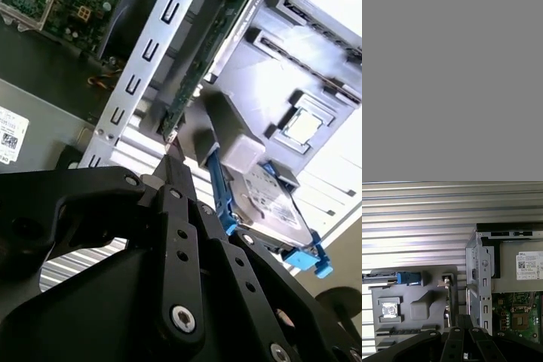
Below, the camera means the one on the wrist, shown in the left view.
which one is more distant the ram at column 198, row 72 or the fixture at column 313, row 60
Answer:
fixture
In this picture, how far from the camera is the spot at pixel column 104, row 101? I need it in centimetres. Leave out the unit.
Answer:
24.6
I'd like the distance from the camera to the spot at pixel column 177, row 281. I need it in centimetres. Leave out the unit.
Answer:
7.2
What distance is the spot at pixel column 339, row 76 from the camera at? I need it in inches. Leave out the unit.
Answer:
13.4
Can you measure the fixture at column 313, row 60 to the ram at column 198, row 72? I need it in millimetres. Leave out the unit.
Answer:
143
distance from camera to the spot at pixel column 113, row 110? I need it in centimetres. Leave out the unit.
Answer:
18.3
